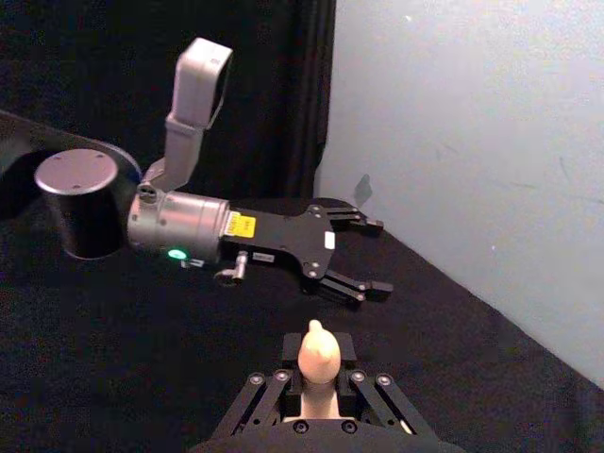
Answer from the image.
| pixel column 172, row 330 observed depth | 38.6 centimeters. |
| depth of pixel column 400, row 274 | 55.9 centimeters. |
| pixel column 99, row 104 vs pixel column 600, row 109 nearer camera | Pixel column 600, row 109. |
